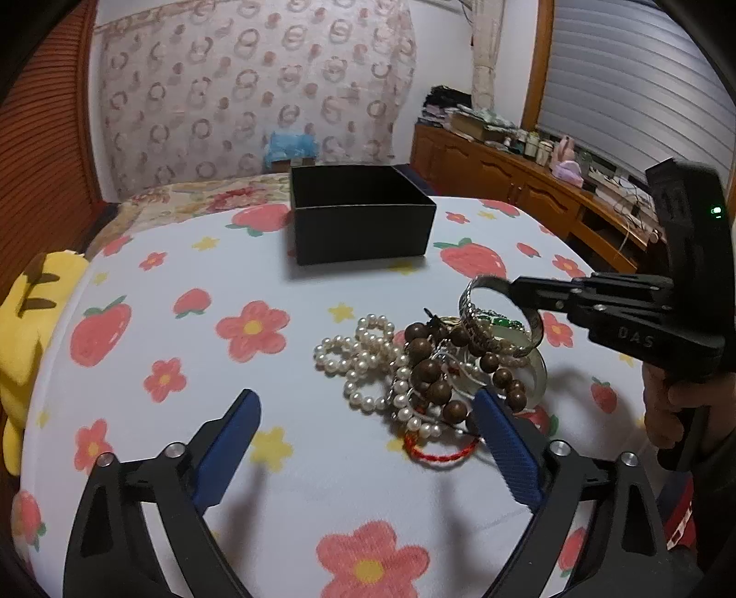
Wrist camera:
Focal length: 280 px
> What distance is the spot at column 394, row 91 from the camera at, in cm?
162.7 centimeters, roughly.
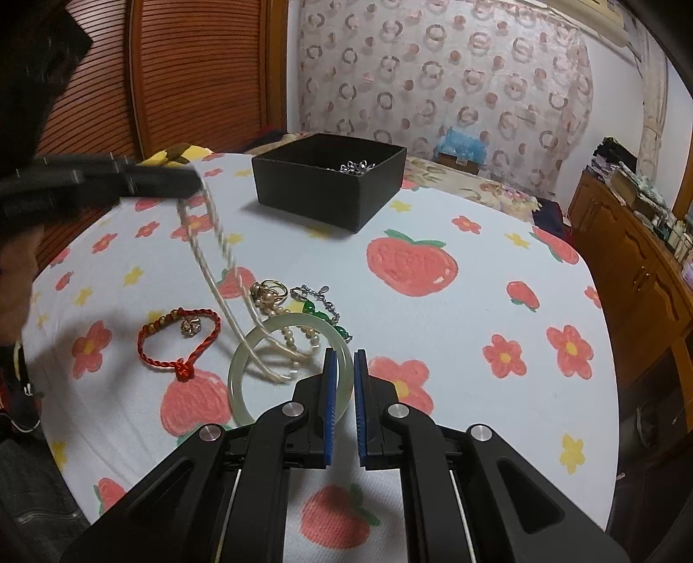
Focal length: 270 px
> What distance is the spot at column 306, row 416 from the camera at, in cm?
7.7 centimeters, roughly.
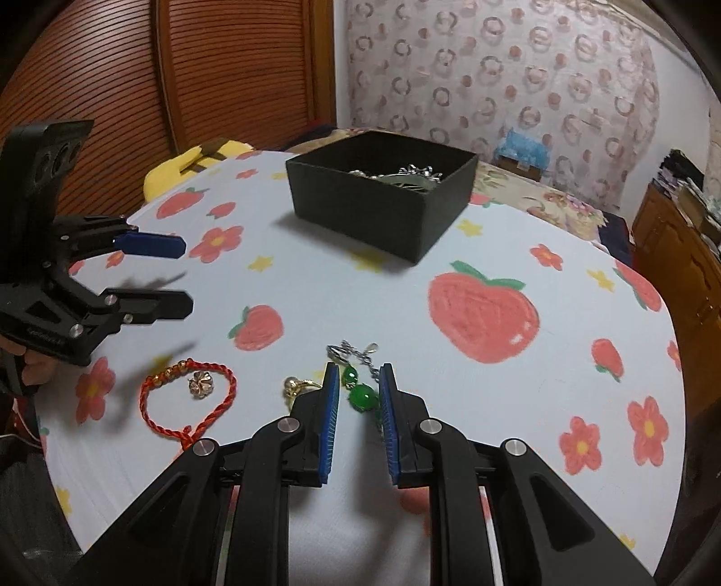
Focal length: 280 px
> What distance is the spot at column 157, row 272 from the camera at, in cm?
20.5 centimeters, roughly.
